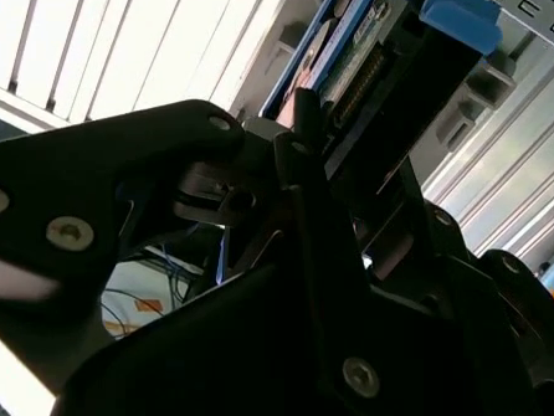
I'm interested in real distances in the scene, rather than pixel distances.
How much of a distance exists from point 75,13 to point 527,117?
433 millimetres

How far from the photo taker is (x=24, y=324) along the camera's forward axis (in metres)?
0.071

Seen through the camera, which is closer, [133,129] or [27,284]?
[27,284]

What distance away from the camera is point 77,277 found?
6.9 centimetres

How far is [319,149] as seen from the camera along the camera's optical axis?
0.122 metres

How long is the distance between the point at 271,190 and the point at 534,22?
0.686 feet

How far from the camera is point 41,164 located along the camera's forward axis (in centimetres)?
8.1

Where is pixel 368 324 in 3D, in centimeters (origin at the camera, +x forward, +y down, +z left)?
(7.7, 1.8, -1.4)

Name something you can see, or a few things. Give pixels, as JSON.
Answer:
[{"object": "disk", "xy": [362, 44]}]

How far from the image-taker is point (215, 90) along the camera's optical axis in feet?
1.559

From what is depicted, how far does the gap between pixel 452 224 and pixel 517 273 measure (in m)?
0.019

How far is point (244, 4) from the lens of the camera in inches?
16.73

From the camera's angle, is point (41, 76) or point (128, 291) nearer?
point (41, 76)

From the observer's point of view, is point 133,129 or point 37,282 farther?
point 133,129

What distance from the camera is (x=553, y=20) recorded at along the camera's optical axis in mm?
241

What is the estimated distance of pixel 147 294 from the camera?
5.302ft

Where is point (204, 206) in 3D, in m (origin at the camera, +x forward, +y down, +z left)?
(0.111, 0.000, 0.016)

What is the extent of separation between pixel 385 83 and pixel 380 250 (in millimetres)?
44
